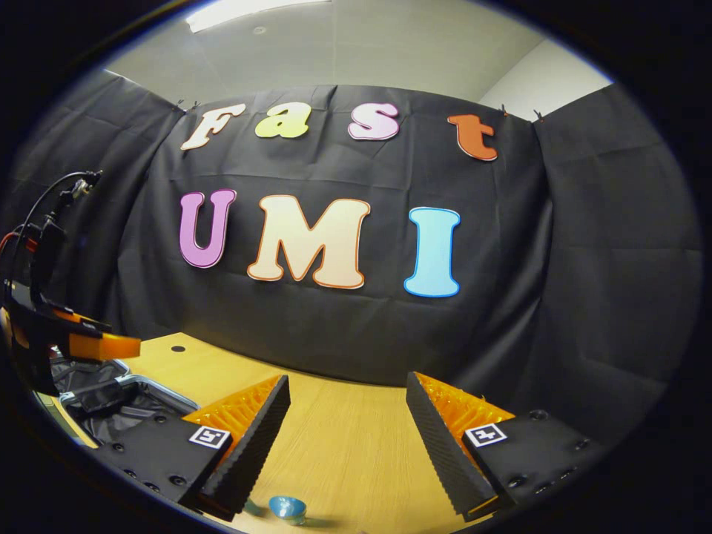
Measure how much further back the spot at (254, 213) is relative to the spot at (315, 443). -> 339 millimeters
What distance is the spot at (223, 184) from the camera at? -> 724 millimeters
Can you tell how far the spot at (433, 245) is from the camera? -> 697 millimeters
